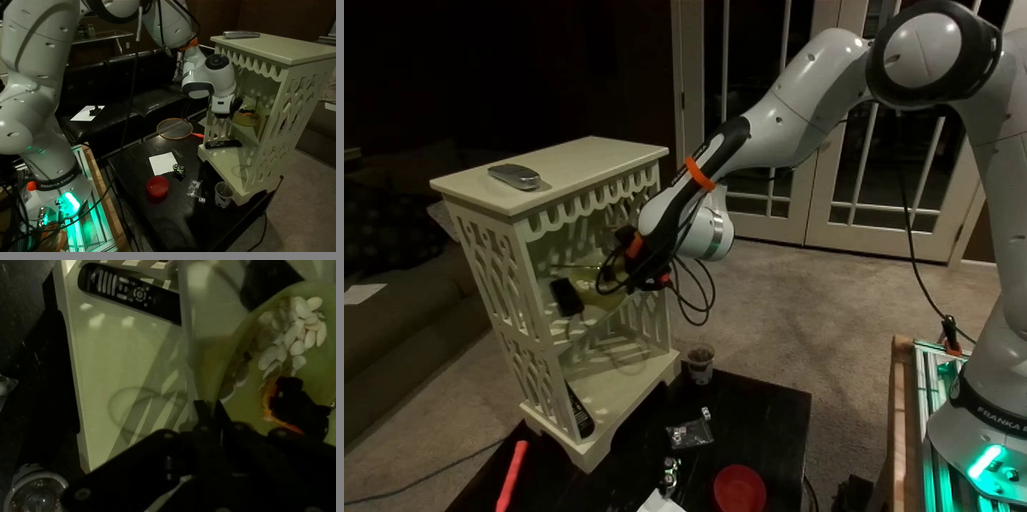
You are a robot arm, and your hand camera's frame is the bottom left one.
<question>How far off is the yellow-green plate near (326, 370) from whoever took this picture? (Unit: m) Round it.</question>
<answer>Approximately 0.22 m.</answer>
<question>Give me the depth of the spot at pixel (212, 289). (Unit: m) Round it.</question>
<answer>Approximately 0.20 m.</answer>
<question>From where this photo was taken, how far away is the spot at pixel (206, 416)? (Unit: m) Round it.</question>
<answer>Approximately 0.14 m.</answer>
